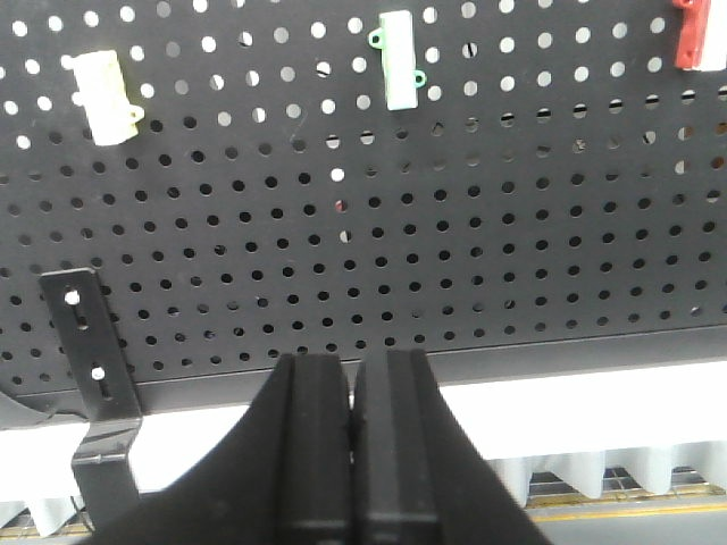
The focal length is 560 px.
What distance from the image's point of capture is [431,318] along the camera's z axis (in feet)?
0.979

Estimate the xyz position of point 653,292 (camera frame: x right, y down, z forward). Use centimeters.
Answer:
(15.6, 2.2, 29.1)

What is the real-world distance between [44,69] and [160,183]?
2.73 inches

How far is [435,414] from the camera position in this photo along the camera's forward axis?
0.290 ft

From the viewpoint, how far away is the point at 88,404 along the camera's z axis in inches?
12.57

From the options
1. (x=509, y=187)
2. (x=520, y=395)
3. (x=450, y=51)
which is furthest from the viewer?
(x=520, y=395)

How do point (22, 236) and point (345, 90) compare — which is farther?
point (22, 236)

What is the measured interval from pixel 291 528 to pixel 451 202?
221 mm

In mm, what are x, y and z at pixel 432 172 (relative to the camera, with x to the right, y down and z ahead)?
(39, -37, 268)

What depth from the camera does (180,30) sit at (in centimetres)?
24.6

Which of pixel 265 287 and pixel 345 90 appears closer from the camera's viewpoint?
pixel 345 90

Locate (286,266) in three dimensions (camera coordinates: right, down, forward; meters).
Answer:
(-0.033, 0.009, 0.289)

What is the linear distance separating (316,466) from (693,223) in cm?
26.7

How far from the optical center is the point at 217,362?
315 millimetres

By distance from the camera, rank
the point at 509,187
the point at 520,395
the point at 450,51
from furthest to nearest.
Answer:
the point at 520,395
the point at 509,187
the point at 450,51

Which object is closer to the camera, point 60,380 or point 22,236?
point 22,236

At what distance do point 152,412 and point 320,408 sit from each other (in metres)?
0.266

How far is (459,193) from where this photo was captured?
0.272 m

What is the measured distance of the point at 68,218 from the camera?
28.1cm

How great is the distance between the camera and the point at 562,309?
295 mm

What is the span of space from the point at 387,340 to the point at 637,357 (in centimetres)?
13.5

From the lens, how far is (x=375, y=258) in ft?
0.939

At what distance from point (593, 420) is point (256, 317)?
0.605 ft
